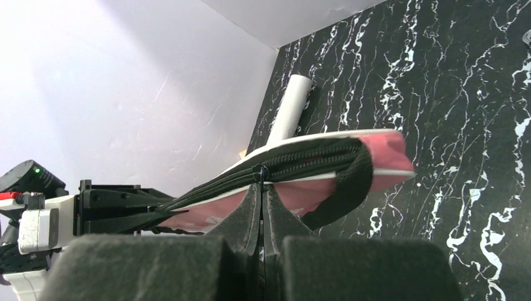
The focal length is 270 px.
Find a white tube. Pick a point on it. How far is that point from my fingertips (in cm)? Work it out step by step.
Where the fingertips would meet: pixel (262, 189), depth: about 14.9 cm
White tube: pixel (299, 84), depth: about 74.2 cm
Forward = object depth - fingertip depth = 74.2 - 14.9 = 59.3 cm
Right of the fingertips: about 9.4 cm
Down from the fingertips: about -20.7 cm
Total distance = sqrt(forward^2 + right^2 + down^2) = sqrt(59.3^2 + 9.4^2 + (-20.7)^2) = 63.5 cm
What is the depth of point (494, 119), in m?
0.398
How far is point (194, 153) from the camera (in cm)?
91.3
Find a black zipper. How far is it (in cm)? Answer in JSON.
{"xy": [299, 164], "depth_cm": 15.2}
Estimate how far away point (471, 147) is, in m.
0.410
